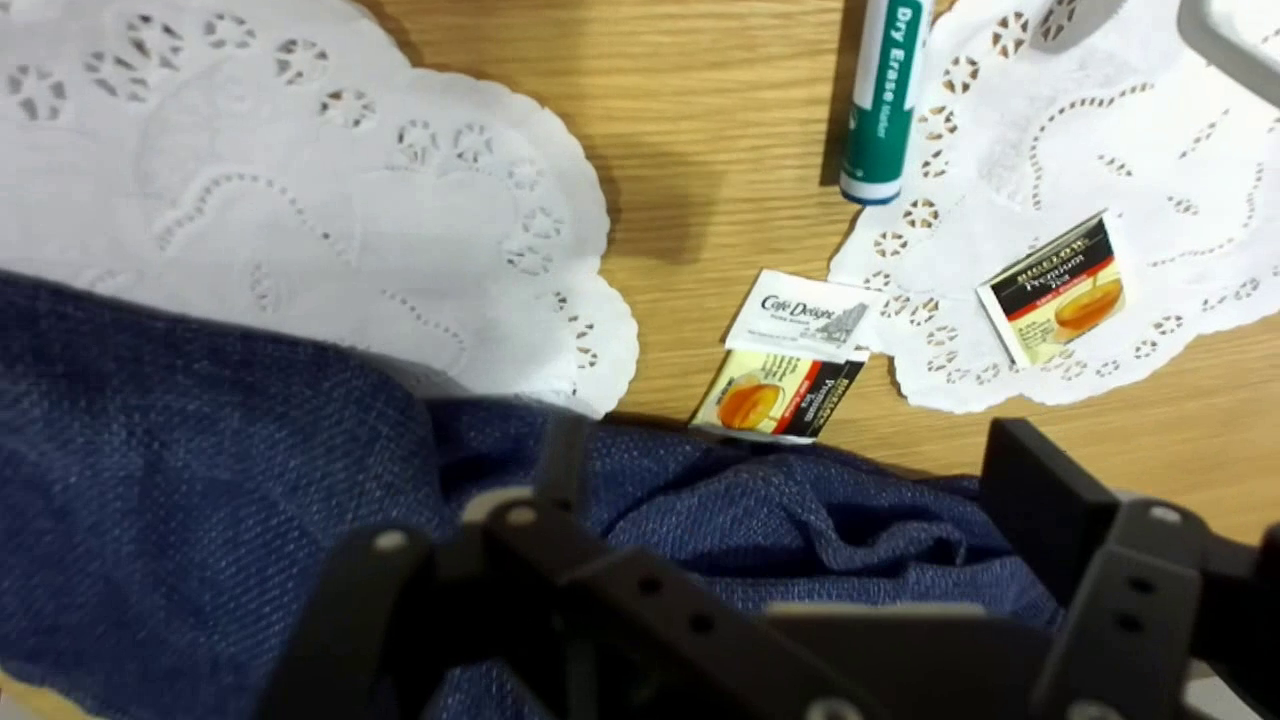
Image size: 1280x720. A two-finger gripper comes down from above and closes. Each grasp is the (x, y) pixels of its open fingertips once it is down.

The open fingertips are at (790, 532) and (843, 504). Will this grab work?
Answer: Yes

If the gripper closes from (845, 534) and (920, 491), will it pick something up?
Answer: No

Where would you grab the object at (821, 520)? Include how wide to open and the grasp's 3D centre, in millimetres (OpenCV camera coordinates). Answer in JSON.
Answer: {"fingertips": [[782, 541], [853, 496]], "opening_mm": 35, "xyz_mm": [70, 64, 297]}

